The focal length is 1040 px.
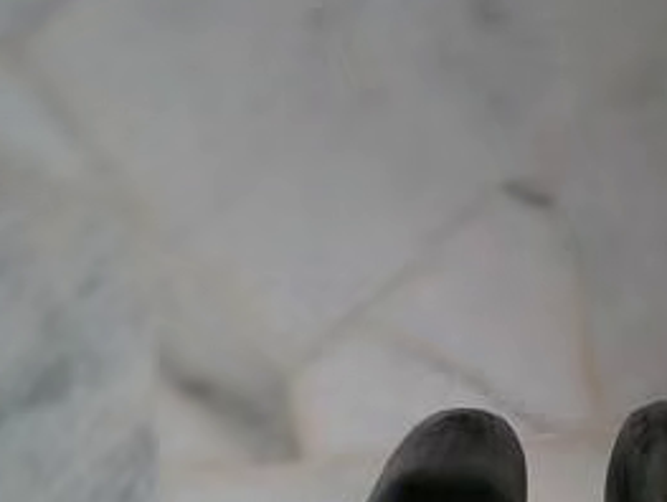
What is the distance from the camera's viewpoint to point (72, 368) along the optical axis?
750 millimetres

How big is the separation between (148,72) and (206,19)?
0.194ft

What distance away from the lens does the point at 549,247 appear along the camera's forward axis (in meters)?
0.674

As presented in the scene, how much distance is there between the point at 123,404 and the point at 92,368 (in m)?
0.034

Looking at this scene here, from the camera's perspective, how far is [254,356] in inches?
28.00

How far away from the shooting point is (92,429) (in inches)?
29.05

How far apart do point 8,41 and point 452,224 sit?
1.295 feet

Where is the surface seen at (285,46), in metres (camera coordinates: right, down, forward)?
(-0.032, -0.146, 0.788)

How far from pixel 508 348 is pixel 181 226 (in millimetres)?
247

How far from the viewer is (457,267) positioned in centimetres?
68.6

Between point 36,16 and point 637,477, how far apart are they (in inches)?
33.31

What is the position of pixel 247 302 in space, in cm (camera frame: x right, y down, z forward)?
(-5.7, 3.7, 72.1)

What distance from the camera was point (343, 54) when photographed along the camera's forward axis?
76.8 cm

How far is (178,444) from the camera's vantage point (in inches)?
28.26

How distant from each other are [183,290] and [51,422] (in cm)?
13.1

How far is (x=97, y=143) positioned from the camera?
0.808m

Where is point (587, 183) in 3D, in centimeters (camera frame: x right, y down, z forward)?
(16.7, -4.4, 67.9)

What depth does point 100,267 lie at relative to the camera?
2.505ft
